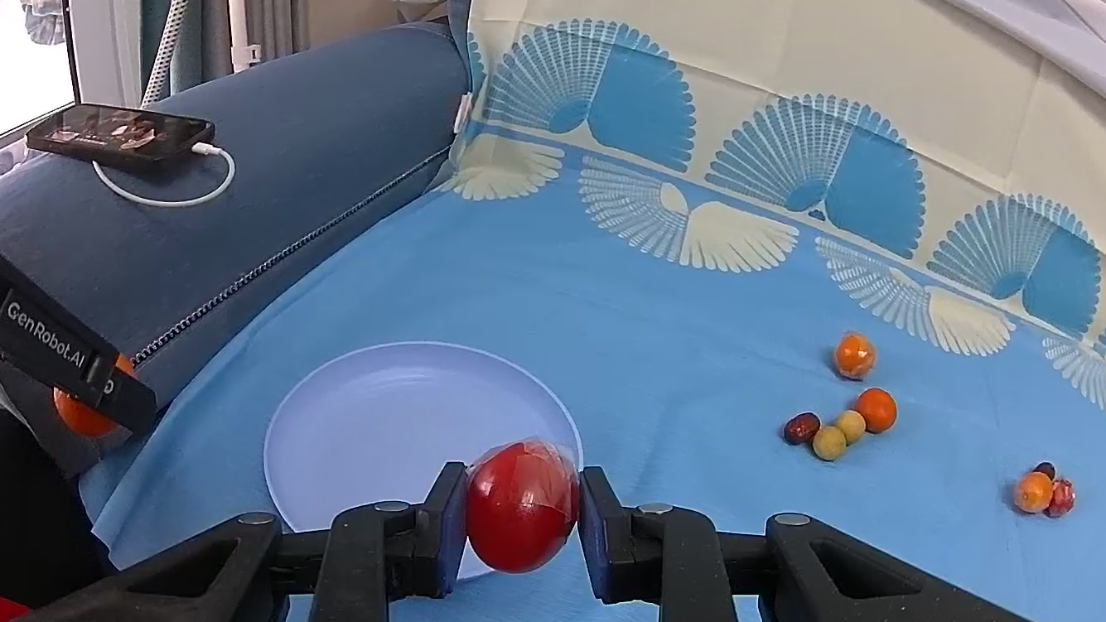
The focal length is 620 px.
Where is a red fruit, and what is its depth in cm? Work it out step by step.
Position in the image: (523, 499)
Opposite edges: (522, 441), (522, 571)
Size in pixels = 571 - 441 = 130 px
Actual size ~ 2.8 cm
Distance from the camera = focal length * actual size / size in pixels = 620 * 2.8 / 130 = 13.4 cm
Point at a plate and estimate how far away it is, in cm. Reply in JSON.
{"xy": [371, 428], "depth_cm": 40.5}
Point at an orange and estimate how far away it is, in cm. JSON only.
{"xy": [872, 406], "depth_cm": 44.4}
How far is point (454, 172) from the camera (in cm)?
75.4
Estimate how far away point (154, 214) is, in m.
0.368
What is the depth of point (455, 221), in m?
0.654
